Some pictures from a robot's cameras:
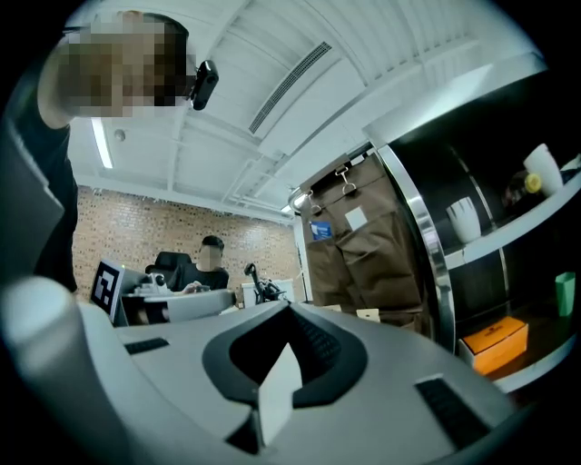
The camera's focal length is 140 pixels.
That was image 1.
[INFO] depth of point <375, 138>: 23.4 cm.
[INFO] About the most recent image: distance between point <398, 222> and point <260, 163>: 260.1 cm.
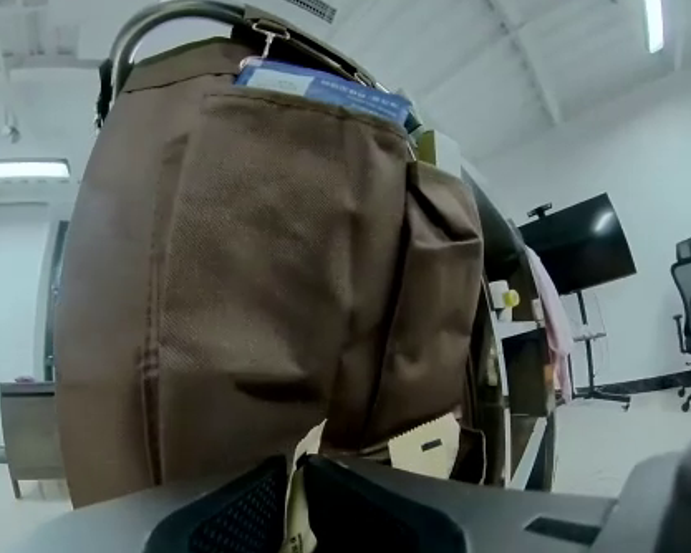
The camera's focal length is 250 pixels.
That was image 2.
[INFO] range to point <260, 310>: 9.0 cm.
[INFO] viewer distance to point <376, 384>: 13.3 cm.
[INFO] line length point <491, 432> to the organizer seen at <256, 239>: 26.6 cm.
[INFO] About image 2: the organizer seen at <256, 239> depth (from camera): 9.0 cm.
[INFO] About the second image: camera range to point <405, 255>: 13.1 cm.
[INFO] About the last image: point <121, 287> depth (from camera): 8.3 cm.
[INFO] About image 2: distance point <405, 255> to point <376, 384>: 7.2 cm.
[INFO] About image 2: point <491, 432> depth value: 20.2 cm.
